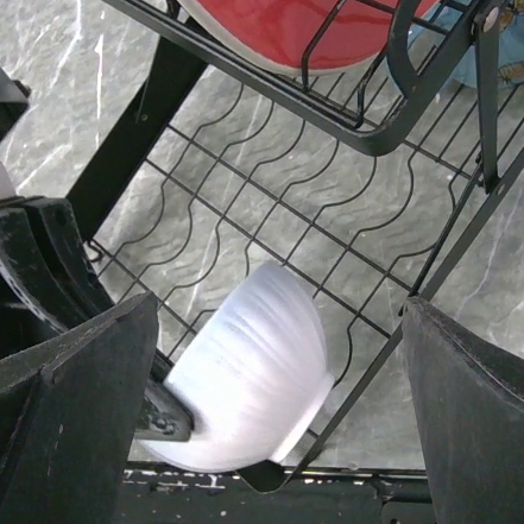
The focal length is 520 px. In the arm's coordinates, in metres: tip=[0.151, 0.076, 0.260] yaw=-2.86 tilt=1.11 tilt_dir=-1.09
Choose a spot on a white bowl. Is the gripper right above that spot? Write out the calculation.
White bowl: at (251, 382)
Where the gripper would land: (420, 333)
Offset right in the picture ≈ -0.046 m
Offset up in the picture ≈ -0.025 m
Picture right, in the arm's axes = (cos(yaw), sin(yaw)) = (cos(-2.86), sin(-2.86)) = (-0.961, -0.278)
Picture up, in the arm's axes = (-sin(yaw), cos(yaw)) = (0.278, -0.961)
Move = offset right × picture right + offset up × picture up = -0.046 × (-0.961, -0.278) + (-0.025) × (0.278, -0.961) = (0.037, 0.037) m
Target = tip + move = (0.151, 0.076) + (0.037, 0.037) = (0.188, 0.113) m
Distance to move = √(0.037² + 0.037²) = 0.052 m
Lined up (within 0.02 m)? 0.052 ≥ 0.02, so no
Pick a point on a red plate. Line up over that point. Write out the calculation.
Red plate: at (260, 2)
Where the gripper would land: (420, 333)
Offset right in the picture ≈ 0.009 m (measured in the arm's xy plane; from this camera angle, the point appears left of the landing spot)
Offset up in the picture ≈ 0.078 m
Picture right, in the arm's axes = (cos(yaw), sin(yaw)) = (cos(-2.86), sin(-2.86)) = (-0.961, -0.278)
Picture up, in the arm's axes = (-sin(yaw), cos(yaw)) = (0.278, -0.961)
Move = offset right × picture right + offset up × picture up = 0.009 × (-0.961, -0.278) + 0.078 × (0.278, -0.961) = (0.013, -0.077) m
Target = tip + move = (0.151, 0.076) + (0.013, -0.077) = (0.164, -0.001) m
Distance to move = √(0.013² + (-0.077)²) = 0.078 m
Already lined up (within 0.02 m)? 0.078 ≥ 0.02, so no
